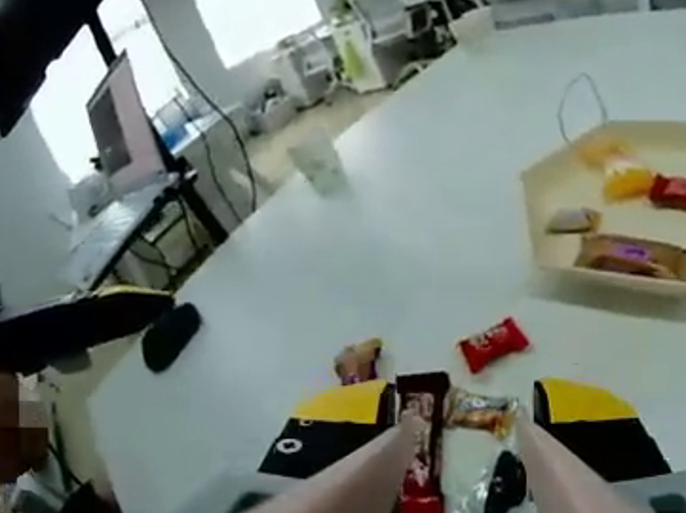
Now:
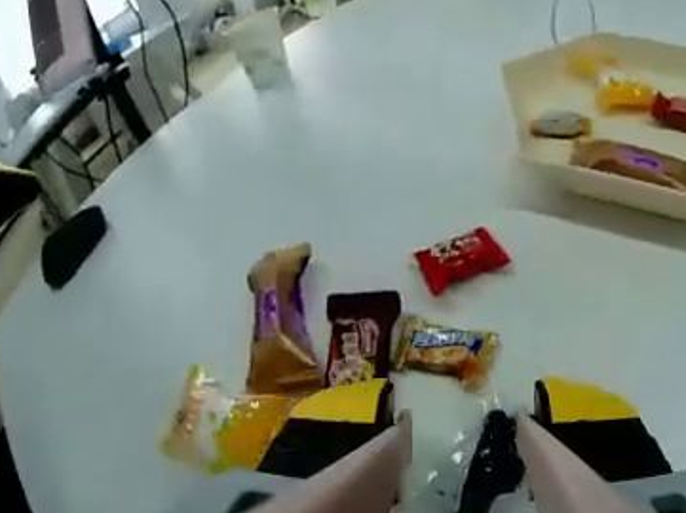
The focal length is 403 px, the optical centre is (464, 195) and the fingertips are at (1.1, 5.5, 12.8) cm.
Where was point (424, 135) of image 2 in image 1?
[463, 238]
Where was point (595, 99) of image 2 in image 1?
[602, 191]
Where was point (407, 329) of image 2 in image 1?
[455, 398]
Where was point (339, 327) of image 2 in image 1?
[405, 399]
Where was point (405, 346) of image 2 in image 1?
[453, 410]
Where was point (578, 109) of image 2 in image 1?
[587, 203]
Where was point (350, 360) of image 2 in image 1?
[414, 420]
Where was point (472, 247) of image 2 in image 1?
[500, 336]
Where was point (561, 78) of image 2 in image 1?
[577, 167]
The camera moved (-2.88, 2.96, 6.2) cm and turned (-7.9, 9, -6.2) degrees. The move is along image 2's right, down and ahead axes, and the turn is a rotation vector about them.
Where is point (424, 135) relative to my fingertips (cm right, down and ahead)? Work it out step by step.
In image 1: (463, 238)
Lens distortion: small
Without the rotation = (463, 238) rotated by (7.9, -9, 6.2) degrees = (398, 179)
Disparity in y = 179 − 135 = 44 px
Pixels from centre = 179 − 195 = -16 px
Depth = (focal length × move down − pixels from centre × move ahead) ÷ disparity = (403 × 2.96 − (-16) × 6.2) ÷ 44 = (1192.88 − (-99.2)) ÷ 44 = 1292.08 ÷ 44 = 29.4 cm
Right of the camera = (x − centre x) × depth ÷ focal length = (424 − 464) × 29.4 ÷ 403 = -2.9 cm
Down from the camera = (y − centre y) × depth ÷ focal length = (135 − 195) × 29.4 ÷ 403 = -4.4 cm
Offset = (right, down, depth) − fingertips = (-2.9, -4.4, 29.4) − (1.1, 5.5, 12.8) = (-4.0, -9.9, 16.6) cm
Between the fingers? no
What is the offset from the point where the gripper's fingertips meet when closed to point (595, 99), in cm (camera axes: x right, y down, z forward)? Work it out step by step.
In image 1: (602, 191)
Lens distortion: small
Without the rotation = (602, 191) rotated by (7.9, -9, 6.2) degrees = (538, 147)
Disparity in x = 538 − 595 = -57 px
Pixels from centre = 538 − 464 = 74 px
Depth = (focal length × move right − pixels from centre × move ahead) ÷ disparity = (403 × (-2.88) − 74 × 6.2) ÷ (-57) = (-1160.64 − 458.8) ÷ (-57) = -1619.44 ÷ (-57) = 28.4 cm
Right of the camera ≈ 9.8 cm
Down from the camera ≈ -7.2 cm
Offset = (right, down, depth) − fingertips = (9.8, -7.2, 28.4) − (1.1, 5.5, 12.8) = (8.7, -12.7, 15.6) cm
Between the fingers? no
